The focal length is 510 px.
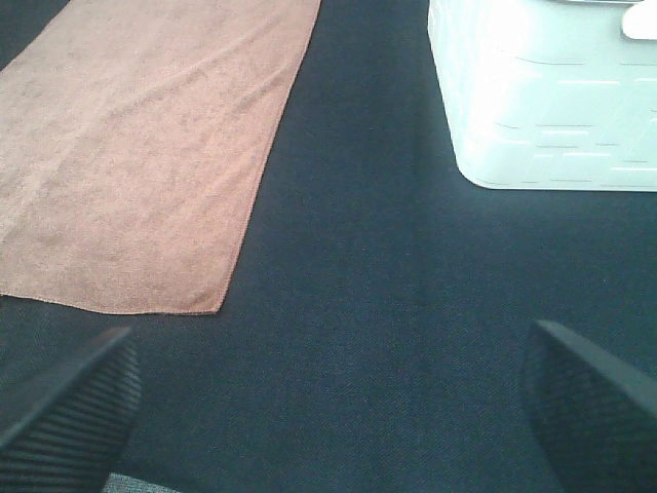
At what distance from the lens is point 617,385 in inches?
3.46

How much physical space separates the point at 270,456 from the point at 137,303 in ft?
0.500

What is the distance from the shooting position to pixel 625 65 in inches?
14.10

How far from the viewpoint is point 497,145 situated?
42.5cm

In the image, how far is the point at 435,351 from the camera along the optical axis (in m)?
0.371

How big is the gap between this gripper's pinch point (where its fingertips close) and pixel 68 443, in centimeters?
5.5

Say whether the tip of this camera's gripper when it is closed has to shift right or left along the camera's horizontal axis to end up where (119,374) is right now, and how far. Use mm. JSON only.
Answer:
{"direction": "left", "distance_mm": 44}

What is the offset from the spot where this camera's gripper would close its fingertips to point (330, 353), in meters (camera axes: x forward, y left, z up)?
(0.248, -0.001, -0.058)

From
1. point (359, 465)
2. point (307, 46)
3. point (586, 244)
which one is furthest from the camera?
point (307, 46)

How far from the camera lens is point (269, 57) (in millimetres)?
587

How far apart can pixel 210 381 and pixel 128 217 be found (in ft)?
0.553

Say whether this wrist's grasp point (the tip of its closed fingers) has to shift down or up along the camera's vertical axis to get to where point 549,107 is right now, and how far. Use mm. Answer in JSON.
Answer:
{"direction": "up", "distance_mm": 123}

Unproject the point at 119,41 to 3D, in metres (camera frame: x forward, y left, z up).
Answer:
(0.593, 0.239, 0.214)

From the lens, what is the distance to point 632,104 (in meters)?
0.386

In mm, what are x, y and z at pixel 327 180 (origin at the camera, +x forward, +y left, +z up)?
(471, 1, 45)

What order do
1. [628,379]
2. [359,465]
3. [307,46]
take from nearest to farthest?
1. [628,379]
2. [359,465]
3. [307,46]

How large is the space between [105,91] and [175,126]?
0.095m

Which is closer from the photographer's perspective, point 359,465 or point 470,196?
point 359,465

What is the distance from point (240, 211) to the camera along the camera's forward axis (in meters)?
0.448

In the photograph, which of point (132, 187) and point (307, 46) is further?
point (307, 46)

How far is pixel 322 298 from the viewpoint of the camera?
1.297 ft

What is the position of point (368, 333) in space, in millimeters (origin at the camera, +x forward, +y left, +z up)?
(378, -29, -77)

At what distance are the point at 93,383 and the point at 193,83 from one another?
0.500 metres

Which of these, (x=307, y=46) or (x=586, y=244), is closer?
(x=586, y=244)

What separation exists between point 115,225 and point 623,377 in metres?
0.414

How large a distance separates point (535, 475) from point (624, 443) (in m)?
0.277

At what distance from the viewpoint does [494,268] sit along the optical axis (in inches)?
16.37
